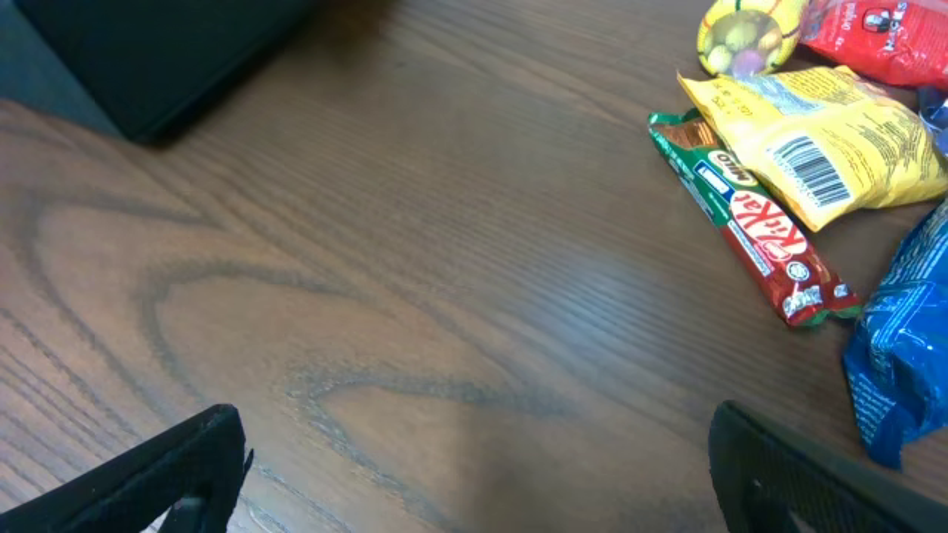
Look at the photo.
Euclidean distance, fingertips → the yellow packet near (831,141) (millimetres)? 235 mm
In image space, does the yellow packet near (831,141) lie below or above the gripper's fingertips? above
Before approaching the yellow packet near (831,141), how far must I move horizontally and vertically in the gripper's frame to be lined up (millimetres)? right 171 mm and up 31 mm
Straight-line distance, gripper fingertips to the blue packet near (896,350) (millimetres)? 171 mm
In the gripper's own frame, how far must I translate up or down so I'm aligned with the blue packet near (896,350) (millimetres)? down 28 mm
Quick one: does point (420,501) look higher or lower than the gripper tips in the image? lower
